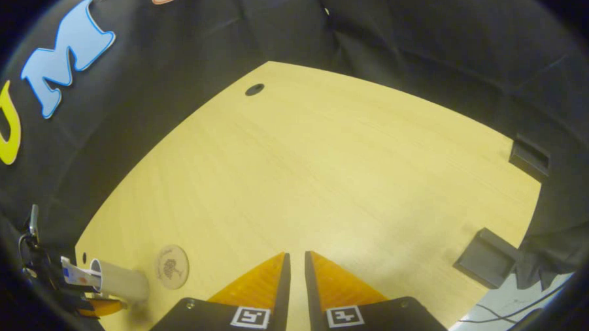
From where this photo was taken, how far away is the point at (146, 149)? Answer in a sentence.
In this image, the depth of the point at (146, 149) is roughly 60.2 centimeters.
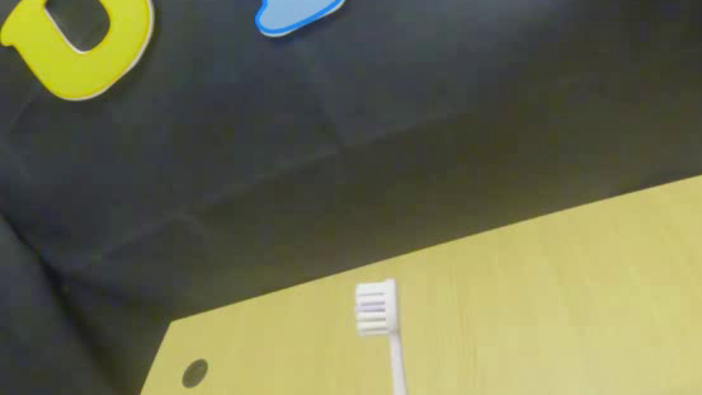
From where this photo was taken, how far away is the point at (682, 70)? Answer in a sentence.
In this image, the depth of the point at (682, 70) is roughly 39.2 centimeters.
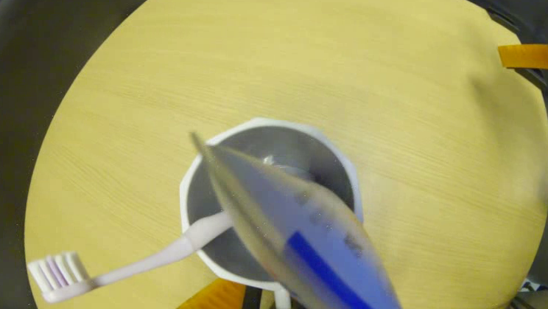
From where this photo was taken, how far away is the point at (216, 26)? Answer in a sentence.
In this image, the depth of the point at (216, 26) is roughly 26.4 centimeters.
